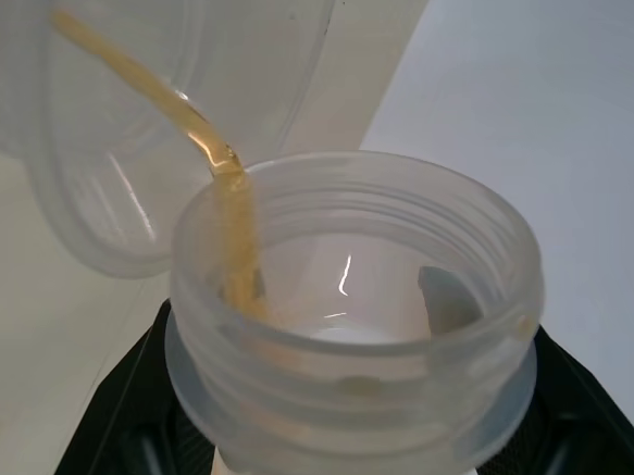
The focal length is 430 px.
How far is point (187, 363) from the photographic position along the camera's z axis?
6.6 centimetres

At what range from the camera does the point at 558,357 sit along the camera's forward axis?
73 mm

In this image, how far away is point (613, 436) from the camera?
6.3 cm

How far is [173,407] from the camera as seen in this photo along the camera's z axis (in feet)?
0.200

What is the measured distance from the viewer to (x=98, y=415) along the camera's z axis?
0.059 meters

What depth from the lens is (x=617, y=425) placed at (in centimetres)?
6.4

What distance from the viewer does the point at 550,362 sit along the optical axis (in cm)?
7.2

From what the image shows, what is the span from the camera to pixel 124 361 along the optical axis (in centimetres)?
6.6
